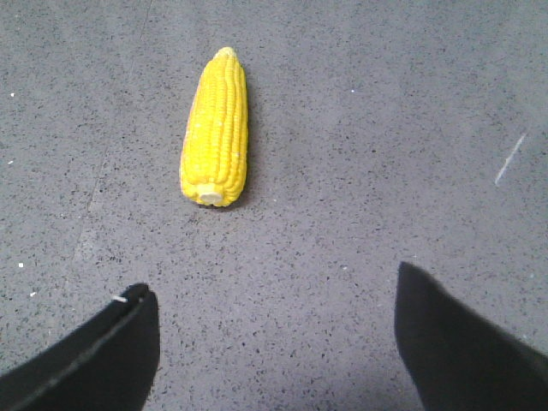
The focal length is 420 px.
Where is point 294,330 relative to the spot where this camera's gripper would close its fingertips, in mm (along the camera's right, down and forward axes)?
(12, 57, 164)

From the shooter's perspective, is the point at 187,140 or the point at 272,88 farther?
the point at 272,88

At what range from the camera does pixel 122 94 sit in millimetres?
419

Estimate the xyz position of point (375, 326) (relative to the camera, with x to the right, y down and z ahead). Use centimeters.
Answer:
(6.9, 8.7, 28.2)

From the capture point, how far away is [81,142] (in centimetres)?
38.0

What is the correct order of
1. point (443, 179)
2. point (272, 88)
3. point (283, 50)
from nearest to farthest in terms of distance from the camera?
point (443, 179) < point (272, 88) < point (283, 50)

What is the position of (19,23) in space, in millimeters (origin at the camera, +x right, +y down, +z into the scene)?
(-292, -199, 491)

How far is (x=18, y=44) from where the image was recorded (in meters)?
0.466

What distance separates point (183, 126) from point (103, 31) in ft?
0.611

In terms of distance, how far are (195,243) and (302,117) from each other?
16.2 centimetres

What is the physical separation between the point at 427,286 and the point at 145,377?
73 mm

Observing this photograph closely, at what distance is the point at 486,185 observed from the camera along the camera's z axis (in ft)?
1.156

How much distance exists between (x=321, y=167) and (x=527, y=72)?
0.836ft

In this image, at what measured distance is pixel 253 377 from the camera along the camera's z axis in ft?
0.864

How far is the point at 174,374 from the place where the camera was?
264 mm

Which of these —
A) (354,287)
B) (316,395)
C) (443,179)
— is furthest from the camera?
(443,179)

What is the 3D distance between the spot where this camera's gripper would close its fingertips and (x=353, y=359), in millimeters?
176

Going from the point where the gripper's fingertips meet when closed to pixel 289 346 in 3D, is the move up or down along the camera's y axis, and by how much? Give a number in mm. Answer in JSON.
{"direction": "down", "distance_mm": 66}

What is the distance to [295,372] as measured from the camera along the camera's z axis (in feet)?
0.869

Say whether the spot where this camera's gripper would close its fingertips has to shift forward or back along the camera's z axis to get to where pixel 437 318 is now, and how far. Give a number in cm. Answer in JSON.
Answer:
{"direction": "back", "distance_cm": 2.5}

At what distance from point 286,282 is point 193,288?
0.215ft

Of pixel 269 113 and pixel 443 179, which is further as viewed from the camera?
pixel 269 113

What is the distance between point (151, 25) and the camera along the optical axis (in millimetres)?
490

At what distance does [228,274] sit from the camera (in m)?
0.304

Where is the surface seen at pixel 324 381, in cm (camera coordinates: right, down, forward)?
(3.3, 11.5, 26.2)

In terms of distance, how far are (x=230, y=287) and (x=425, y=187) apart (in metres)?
0.179
